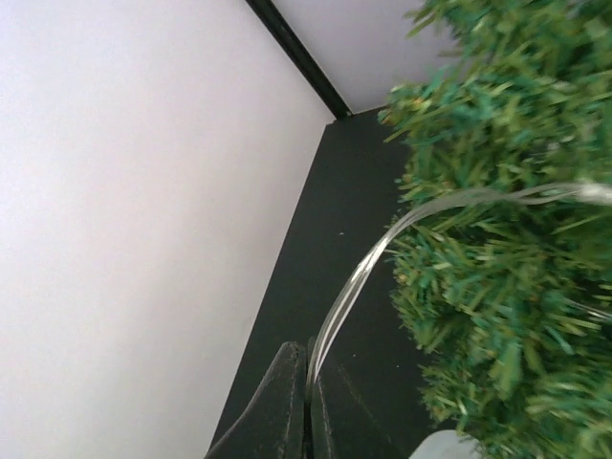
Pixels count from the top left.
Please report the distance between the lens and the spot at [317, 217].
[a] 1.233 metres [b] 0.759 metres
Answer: [b]
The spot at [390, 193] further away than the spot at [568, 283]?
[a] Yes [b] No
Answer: [a]
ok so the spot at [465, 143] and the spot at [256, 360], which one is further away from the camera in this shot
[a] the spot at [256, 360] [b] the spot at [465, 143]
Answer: [a]
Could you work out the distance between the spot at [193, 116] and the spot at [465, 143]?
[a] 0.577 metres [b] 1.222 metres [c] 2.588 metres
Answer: [a]
